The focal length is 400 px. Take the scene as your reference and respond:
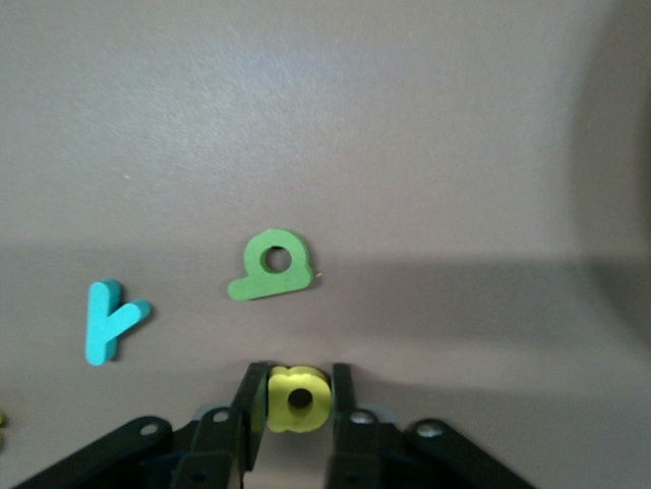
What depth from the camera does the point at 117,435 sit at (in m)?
0.109

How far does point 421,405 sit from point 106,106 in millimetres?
172

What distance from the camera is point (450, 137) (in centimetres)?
14.3

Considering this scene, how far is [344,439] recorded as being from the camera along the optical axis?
108mm

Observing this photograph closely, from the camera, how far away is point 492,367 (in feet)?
0.495

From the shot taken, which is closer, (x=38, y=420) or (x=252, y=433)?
(x=252, y=433)

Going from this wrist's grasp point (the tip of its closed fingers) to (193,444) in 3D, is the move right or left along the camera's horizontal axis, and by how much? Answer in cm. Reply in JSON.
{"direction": "left", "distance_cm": 2.5}

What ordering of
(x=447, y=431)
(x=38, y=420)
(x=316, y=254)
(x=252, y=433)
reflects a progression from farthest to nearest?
(x=38, y=420)
(x=316, y=254)
(x=252, y=433)
(x=447, y=431)

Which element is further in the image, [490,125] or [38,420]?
[38,420]

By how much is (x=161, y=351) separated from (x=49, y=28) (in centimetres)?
13.6

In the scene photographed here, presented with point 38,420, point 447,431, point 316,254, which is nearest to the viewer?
point 447,431

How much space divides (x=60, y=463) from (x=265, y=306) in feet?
0.259

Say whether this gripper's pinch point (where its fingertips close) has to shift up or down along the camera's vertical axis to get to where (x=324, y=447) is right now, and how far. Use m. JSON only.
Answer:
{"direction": "down", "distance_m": 0.024}

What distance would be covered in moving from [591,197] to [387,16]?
0.320ft

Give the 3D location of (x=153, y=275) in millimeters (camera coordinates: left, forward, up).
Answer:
(72, 160, -12)

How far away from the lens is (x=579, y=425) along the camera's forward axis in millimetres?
150

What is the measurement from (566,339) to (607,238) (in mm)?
40

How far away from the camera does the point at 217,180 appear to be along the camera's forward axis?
0.503 feet

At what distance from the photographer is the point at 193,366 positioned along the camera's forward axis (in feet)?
0.536

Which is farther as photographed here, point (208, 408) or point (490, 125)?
point (208, 408)

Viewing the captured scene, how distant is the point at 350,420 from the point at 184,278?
0.284ft

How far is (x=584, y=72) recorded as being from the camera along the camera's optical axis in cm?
13.5

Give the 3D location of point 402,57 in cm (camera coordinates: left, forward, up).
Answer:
(-2.7, 14.1, 6.8)

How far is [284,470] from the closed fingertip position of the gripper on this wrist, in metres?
0.036

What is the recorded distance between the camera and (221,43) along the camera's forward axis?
5.79 inches

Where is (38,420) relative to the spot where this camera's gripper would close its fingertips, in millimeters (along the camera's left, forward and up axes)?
(118, 10, -18)

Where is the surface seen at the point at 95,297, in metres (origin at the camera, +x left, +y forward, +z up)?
(0.094, 0.157, -0.021)
